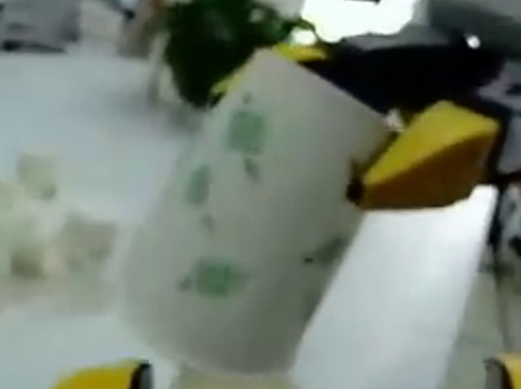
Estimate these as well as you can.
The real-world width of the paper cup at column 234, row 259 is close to 5.4 cm.
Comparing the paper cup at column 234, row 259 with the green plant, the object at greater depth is the green plant.
